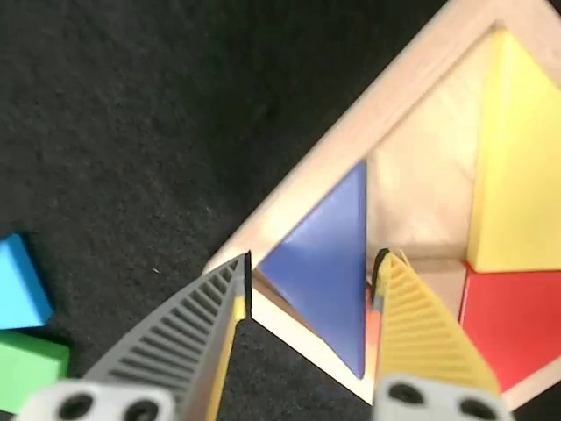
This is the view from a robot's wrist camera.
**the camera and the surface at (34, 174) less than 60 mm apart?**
no

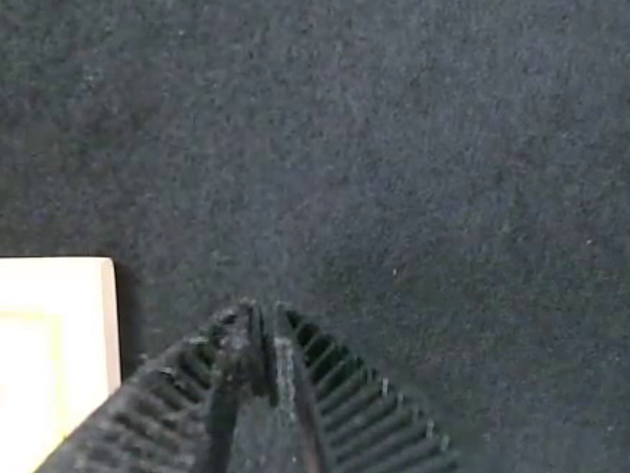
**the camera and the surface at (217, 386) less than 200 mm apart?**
yes

